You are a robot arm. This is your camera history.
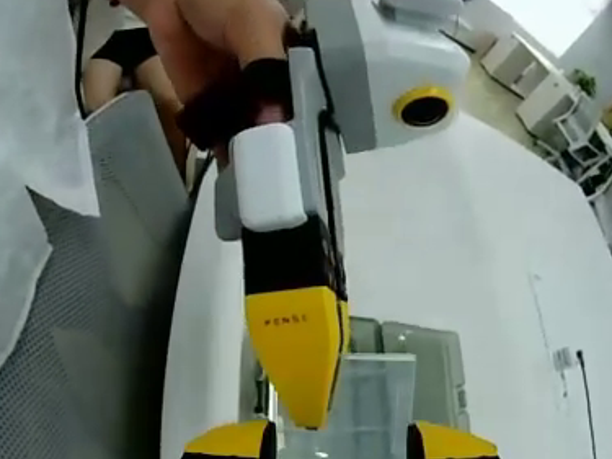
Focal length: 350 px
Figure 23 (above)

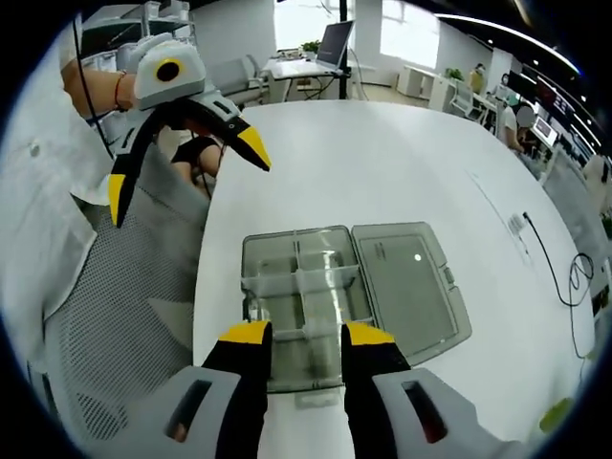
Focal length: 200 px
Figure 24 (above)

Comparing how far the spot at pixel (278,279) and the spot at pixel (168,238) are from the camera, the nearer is the spot at pixel (278,279).
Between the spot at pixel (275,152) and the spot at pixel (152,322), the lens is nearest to the spot at pixel (152,322).
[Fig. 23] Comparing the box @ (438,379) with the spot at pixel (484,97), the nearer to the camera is the box @ (438,379).
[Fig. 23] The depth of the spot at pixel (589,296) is 61.2 cm.
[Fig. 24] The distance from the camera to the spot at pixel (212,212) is 30.7 cm.
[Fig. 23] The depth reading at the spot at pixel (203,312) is 32.0 cm.
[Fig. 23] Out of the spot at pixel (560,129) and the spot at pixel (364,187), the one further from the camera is the spot at pixel (560,129).
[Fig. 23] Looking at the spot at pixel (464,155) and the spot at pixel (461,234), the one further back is the spot at pixel (464,155).
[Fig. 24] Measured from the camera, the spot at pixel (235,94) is 207.7 cm away.
